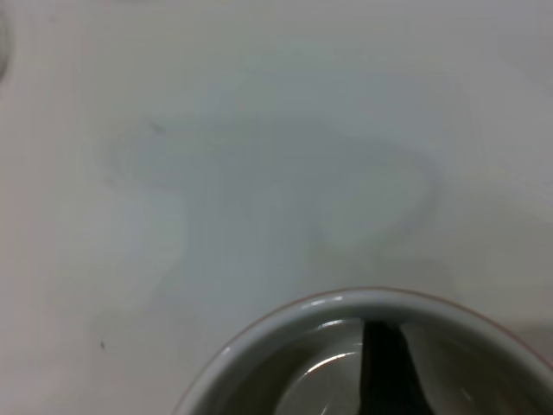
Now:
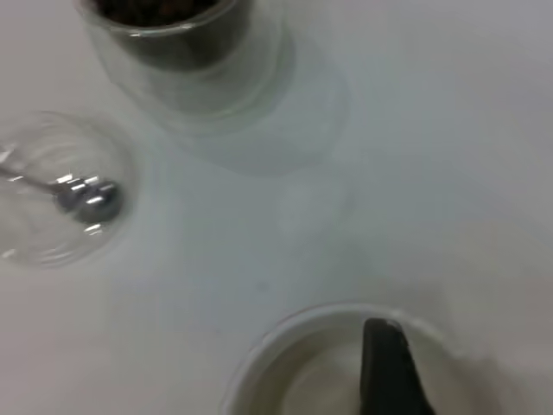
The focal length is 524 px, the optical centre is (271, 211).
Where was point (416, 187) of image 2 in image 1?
out of view
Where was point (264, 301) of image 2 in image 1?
[164, 128]
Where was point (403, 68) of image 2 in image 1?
out of view
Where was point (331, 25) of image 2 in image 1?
out of view
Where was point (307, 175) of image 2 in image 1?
out of view
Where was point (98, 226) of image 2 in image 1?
out of view
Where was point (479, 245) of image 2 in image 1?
[404, 25]
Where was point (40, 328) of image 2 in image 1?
out of view
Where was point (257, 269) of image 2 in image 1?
[154, 96]
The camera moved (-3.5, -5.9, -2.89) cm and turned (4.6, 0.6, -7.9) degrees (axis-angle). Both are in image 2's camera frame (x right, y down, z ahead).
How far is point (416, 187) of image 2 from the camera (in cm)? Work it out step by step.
In image 1: out of view, so can't triangulate
Depth by eye ≈ 24.0 cm
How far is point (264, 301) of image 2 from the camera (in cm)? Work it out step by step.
In image 1: (164, 128)
Lens distortion: small
Corrected for the turn = (164, 128) rotated by (-4.6, -0.6, 7.9) degrees = (169, 156)
Disparity in y = 156 - 301 = -145 px
Pixels from centre = 156 - 211 = -55 px
Depth = (focal length × move down - pixels from centre × move ahead) / disparity = (524 × (-5.9) - (-55) × (-2.89)) / (-145) = (-3091.6 - 158.95) / (-145) = -3250.55 / (-145) = 22.4 cm
